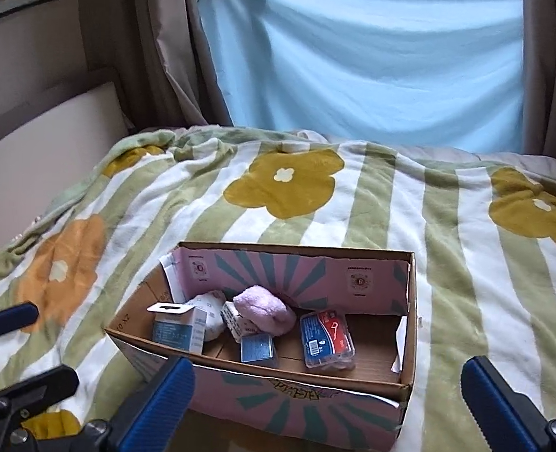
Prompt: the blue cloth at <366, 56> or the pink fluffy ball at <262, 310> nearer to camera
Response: the pink fluffy ball

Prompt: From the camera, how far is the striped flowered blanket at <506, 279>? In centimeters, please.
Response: 35.2 cm

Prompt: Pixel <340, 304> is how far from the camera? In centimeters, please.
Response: 36.0 cm

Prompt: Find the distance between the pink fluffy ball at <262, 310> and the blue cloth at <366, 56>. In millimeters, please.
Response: 871 mm

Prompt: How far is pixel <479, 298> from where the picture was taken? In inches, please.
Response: 13.4 in

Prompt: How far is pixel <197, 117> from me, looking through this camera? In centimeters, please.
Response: 101.5 cm

